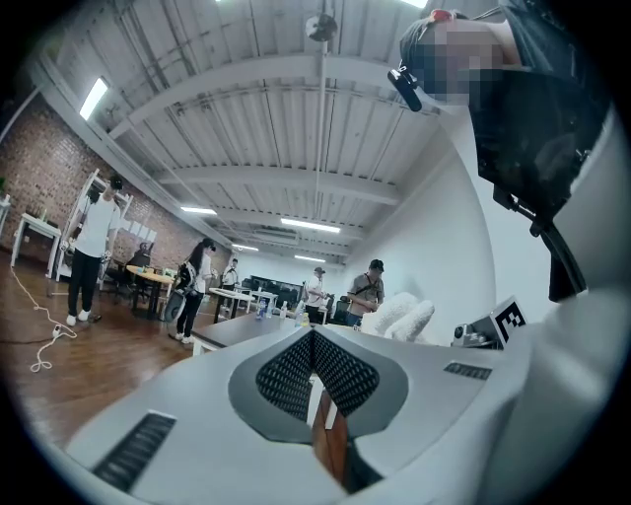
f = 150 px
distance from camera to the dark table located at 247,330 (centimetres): 99.2
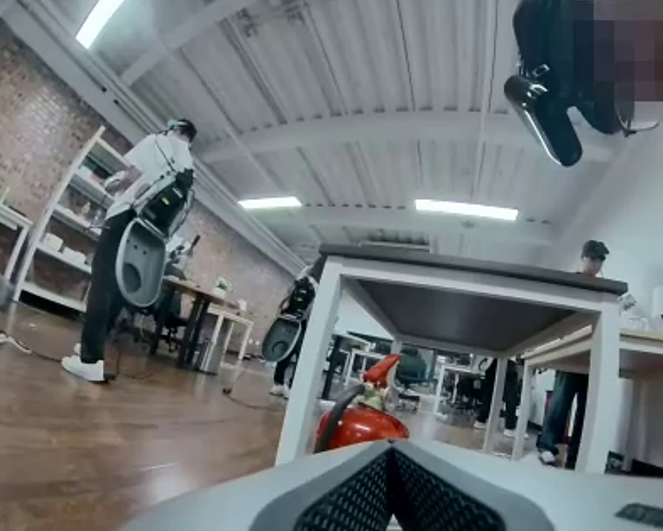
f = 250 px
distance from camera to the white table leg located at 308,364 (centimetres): 60.9
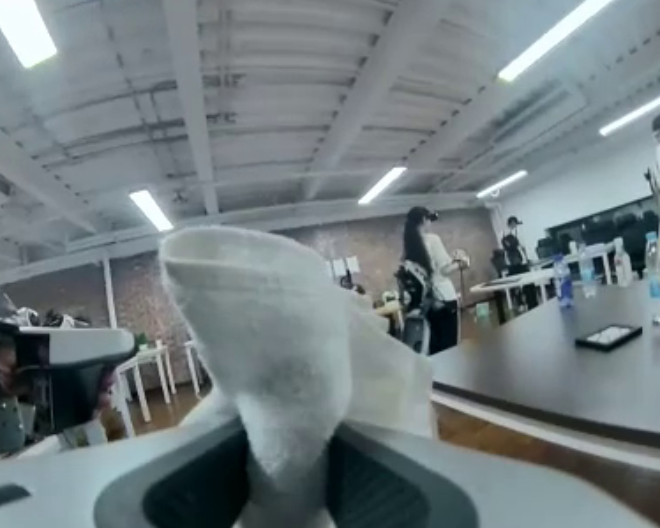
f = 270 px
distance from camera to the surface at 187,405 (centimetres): 269.6
